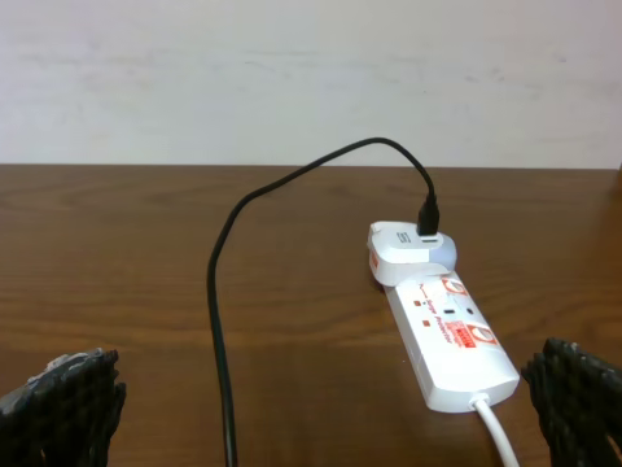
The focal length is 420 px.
What's the range from the camera to point (342, 65)?
A) 99.9cm B) 54.9cm C) 181.8cm D) 30.1cm

B)

Which is farther away in this picture, point (376, 171) or the socket near (455, 339)?
A) point (376, 171) B) the socket near (455, 339)

A)

What depth does the camera see point (535, 116) at?
A) 37.6cm B) 60.6cm

B)

Which of the two, point (568, 397) or point (316, 81), is further from the camera?
A) point (316, 81) B) point (568, 397)

A)

Find the distance between point (376, 171) and the socket near (455, 339).
A) 121.1cm B) 225.4cm C) 65.1cm D) 34.9cm

D)

If you stretched a string from point (316, 81) straight to point (342, 65), how long would it be?
A) 3.9cm B) 9.0cm C) 5.9cm

A)

Does point (512, 161) sit beyond the 100cm mark from the camera?
A) No B) Yes

A)

